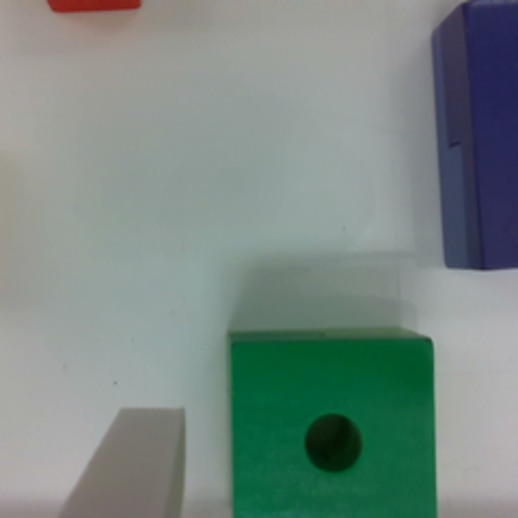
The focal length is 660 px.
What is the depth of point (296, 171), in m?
0.216
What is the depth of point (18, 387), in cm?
21.5
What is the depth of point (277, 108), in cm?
21.6
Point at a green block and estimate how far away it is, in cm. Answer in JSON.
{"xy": [335, 404], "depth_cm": 18.7}
